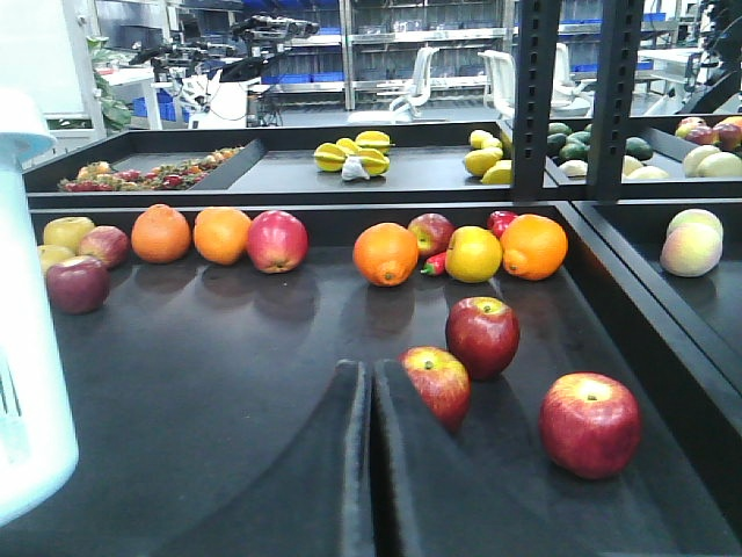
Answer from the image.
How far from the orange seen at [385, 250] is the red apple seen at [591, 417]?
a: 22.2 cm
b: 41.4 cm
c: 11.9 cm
b
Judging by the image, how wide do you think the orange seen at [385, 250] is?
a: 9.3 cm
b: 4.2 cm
a
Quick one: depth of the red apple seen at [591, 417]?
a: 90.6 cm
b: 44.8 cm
b
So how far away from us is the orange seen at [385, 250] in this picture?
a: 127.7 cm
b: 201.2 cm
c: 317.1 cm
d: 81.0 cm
d
